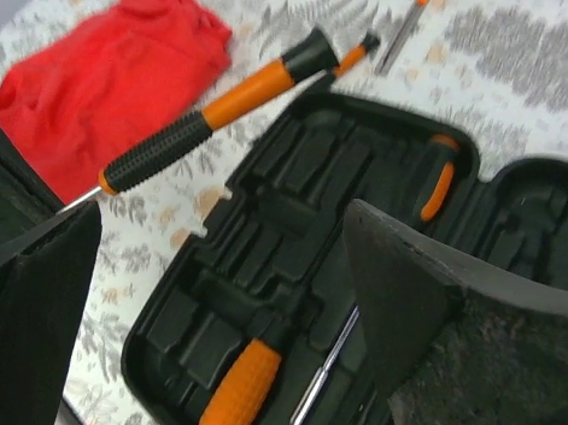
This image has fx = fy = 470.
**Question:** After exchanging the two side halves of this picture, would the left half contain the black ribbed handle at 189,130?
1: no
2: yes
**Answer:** 1

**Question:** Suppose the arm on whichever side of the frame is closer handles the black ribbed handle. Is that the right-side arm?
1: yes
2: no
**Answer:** 2

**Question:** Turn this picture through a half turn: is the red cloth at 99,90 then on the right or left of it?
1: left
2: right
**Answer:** 2

